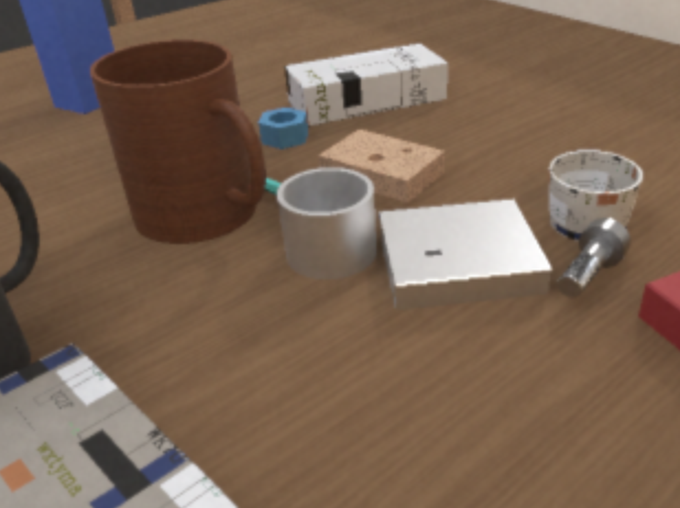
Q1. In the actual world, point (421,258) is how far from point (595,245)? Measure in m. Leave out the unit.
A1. 0.11

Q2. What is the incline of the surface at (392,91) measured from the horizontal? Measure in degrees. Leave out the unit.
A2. 90

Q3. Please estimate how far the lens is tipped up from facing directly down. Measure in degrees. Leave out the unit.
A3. 56

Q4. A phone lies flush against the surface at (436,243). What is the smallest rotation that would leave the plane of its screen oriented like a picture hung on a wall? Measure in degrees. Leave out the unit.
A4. 89

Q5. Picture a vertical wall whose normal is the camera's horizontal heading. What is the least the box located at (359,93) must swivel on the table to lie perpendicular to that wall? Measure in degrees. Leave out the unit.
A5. 73

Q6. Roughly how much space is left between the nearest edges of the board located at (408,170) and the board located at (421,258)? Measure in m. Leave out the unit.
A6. 0.04

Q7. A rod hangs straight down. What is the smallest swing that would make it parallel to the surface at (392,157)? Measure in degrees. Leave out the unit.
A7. 89

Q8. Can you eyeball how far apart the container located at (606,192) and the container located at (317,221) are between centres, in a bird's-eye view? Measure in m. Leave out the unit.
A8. 0.18

